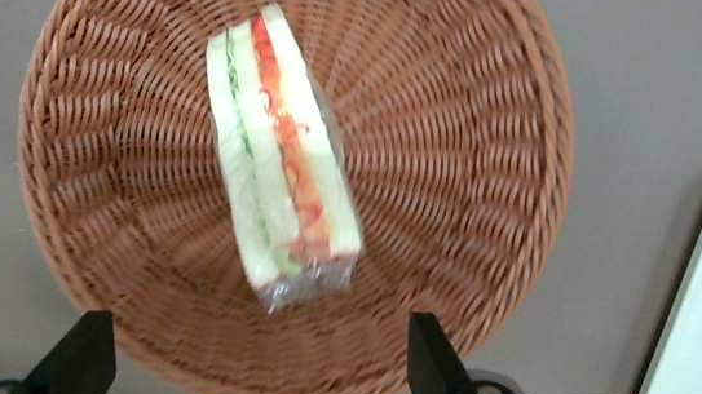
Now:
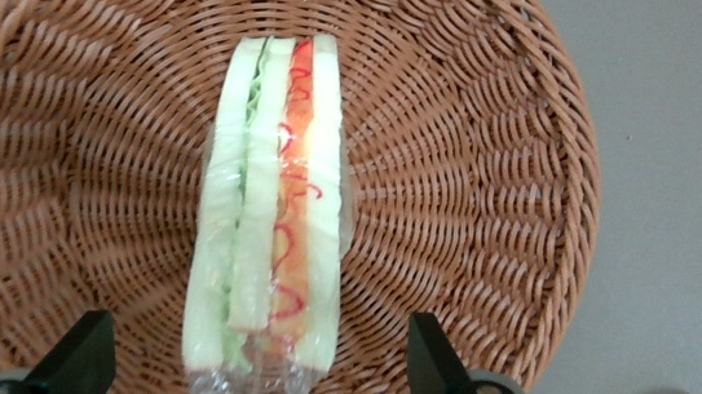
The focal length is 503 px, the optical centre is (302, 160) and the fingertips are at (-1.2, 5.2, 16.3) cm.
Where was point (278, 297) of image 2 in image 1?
[301, 214]
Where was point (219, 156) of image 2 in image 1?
[223, 134]
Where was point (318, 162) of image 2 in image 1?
[297, 106]
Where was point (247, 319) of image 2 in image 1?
[281, 235]
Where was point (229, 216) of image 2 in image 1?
[245, 172]
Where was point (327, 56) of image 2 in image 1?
[278, 22]
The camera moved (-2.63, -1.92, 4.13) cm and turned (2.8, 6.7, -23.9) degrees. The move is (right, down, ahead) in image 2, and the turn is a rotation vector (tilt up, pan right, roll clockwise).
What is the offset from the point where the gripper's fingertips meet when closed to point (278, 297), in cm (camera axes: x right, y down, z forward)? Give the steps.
Same point in image 1: (301, 214)
Lens distortion: small
With the camera's turn undone = (301, 214) rotated by (-2.8, -6.7, 23.9) degrees = (216, 222)
Disparity in y = 222 − 297 = -75 px
Pixels from centre = 222 − 160 = 62 px
Depth = (focal length × move down − pixels from centre × move ahead) ÷ disparity = (503 × (-1.92) − 62 × 4.13) ÷ (-75) = (-965.76 − 256.06) ÷ (-75) = -1221.82 ÷ (-75) = 16.3 cm
Right of the camera = (x − centre x) × depth ÷ focal length = (278 − 302) × 16.3 ÷ 503 = -0.8 cm
Down from the camera = (y − centre y) × depth ÷ focal length = (297 − 160) × 16.3 ÷ 503 = 4.4 cm
Offset = (right, down, depth) − fingertips = (-0.8, 4.4, 16.3) − (-1.2, 5.2, 16.3) = (0.4, -0.8, 0.0) cm
Between the fingers? yes
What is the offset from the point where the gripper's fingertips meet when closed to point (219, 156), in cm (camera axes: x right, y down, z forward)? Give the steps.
Same point in image 1: (223, 134)
Lens distortion: small
With the camera's turn undone = (223, 134) rotated by (-2.8, -6.7, 23.9) degrees = (176, 115)
Disparity in x = 176 − 219 = -43 px
Pixels from centre = 176 − 302 = -126 px
Depth = (focal length × move right − pixels from centre × move ahead) ÷ disparity = (503 × (-2.63) − (-126) × 4.13) ÷ (-43) = (-1322.89 − (-520.38)) ÷ (-43) = -802.51 ÷ (-43) = 18.7 cm
Right of the camera = (x − centre x) × depth ÷ focal length = (219 − 302) × 18.7 ÷ 503 = -3.1 cm
Down from the camera = (y − centre y) × depth ÷ focal length = (156 − 160) × 18.7 ÷ 503 = -0.1 cm
Offset = (right, down, depth) − fingertips = (-3.1, -0.1, 18.7) − (-1.2, 5.2, 16.3) = (-1.9, -5.3, 2.4) cm
Between the fingers? no
